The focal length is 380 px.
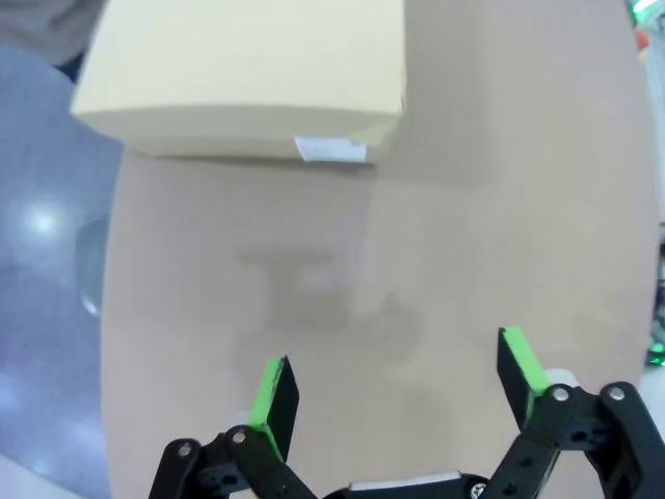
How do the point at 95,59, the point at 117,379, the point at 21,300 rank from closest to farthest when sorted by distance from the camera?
the point at 95,59
the point at 117,379
the point at 21,300

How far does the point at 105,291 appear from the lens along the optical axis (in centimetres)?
31.9

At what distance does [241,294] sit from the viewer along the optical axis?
322 mm

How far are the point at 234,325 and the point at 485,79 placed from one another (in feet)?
1.116

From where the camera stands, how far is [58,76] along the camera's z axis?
1.232m

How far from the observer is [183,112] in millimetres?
211

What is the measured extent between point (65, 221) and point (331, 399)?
4.625 ft

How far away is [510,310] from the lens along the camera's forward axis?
327 millimetres

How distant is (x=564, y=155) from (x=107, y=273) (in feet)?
1.556

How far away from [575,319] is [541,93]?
24.0 cm

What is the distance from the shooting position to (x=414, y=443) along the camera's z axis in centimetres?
32.3

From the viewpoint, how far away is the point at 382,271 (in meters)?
0.325

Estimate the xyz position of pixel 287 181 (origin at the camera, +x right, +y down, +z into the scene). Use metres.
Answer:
(-0.041, -0.065, 0.325)

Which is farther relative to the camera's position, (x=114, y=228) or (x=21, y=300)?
(x=21, y=300)

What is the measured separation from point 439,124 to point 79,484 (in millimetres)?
1953

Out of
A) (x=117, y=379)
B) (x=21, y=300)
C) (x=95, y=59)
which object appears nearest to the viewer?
(x=95, y=59)

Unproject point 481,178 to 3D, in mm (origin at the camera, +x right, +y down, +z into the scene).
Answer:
(138, -72, 329)

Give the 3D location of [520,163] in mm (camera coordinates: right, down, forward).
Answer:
(181, -90, 330)

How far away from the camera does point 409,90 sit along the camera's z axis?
329mm

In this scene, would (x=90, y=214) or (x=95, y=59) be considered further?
(x=90, y=214)

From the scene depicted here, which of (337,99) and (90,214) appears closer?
(337,99)

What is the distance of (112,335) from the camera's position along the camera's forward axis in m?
0.318

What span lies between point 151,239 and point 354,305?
0.195m
